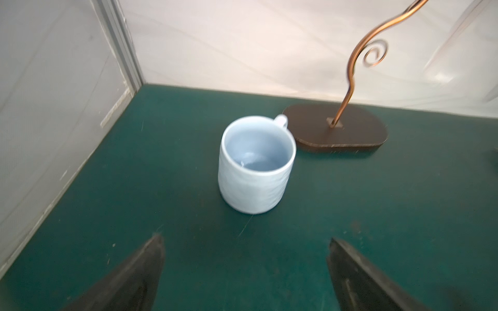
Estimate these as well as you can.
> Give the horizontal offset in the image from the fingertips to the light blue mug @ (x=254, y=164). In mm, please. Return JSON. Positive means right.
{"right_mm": 12}
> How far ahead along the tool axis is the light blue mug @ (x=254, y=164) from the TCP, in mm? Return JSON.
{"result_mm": 175}
